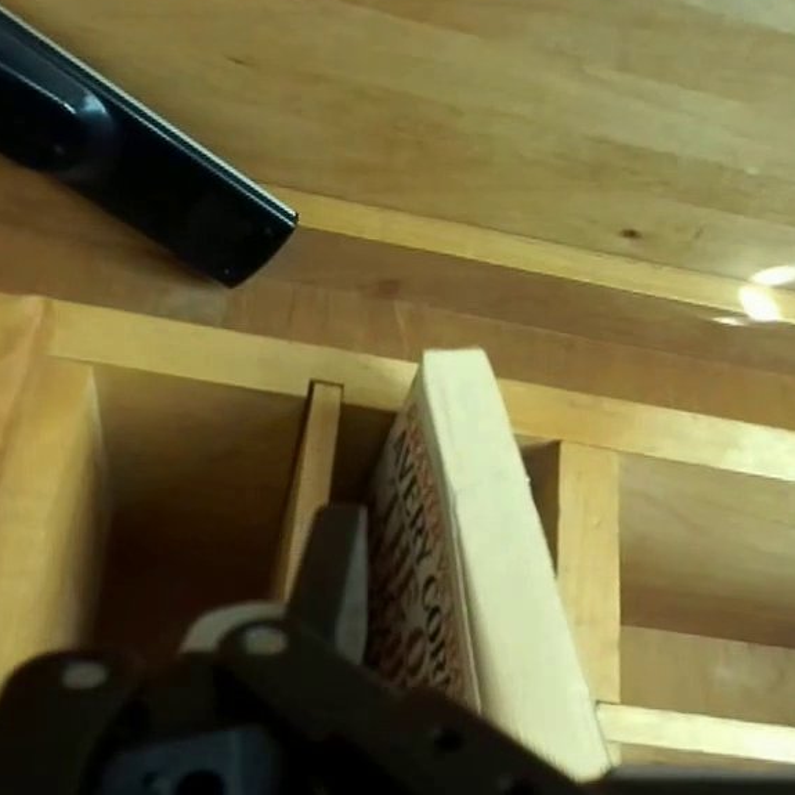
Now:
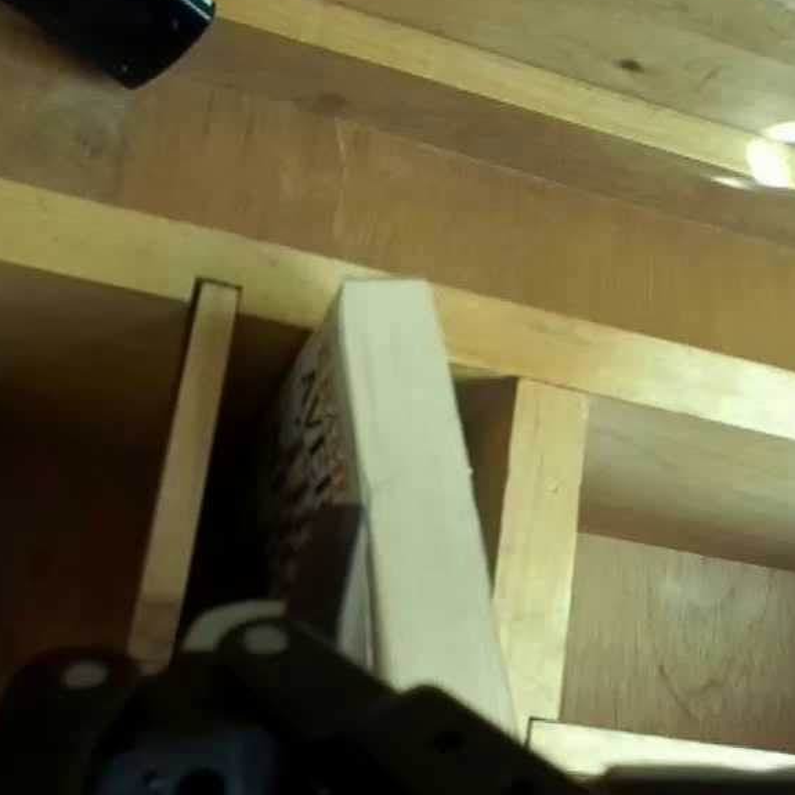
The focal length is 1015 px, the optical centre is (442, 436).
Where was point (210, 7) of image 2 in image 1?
[294, 217]
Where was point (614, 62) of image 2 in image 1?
[617, 233]
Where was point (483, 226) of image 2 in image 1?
[522, 375]
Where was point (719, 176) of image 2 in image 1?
[717, 316]
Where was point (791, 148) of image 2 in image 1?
[776, 289]
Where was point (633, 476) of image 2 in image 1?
[669, 545]
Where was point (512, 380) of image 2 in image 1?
[555, 444]
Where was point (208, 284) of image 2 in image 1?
[318, 384]
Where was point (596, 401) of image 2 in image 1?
[625, 458]
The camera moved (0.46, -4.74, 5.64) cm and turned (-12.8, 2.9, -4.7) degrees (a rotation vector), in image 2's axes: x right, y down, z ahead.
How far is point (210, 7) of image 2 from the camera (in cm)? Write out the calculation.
In image 1: (294, 217)
Lens distortion: small
Without the rotation = (294, 217) rotated by (12.8, -2.9, 4.7) degrees = (257, -55)
Shift in y = -55 - 7 = -62 px
Pixels from centre = -55 - 436 = -491 px
Depth = (focal length × move down - pixels from centre × move ahead) / shift = (1015 × (-4.74) - (-491) × 5.64) / (-62) = (-4811.1 - (-2769.24)) / (-62) = -2041.86 / (-62) = 32.9 cm
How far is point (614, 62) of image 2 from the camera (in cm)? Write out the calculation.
In image 1: (617, 233)
Lens distortion: small
Without the rotation = (617, 233) rotated by (12.8, -2.9, 4.7) degrees = (602, -1)
Shift in y = -1 - 62 = -63 px
Pixels from centre = -1 - 436 = -437 px
Depth = (focal length × move down - pixels from centre × move ahead) / shift = (1015 × (-4.74) - (-437) × 5.64) / (-63) = (-4811.1 - (-2464.68)) / (-63) = -2346.42 / (-63) = 37.2 cm
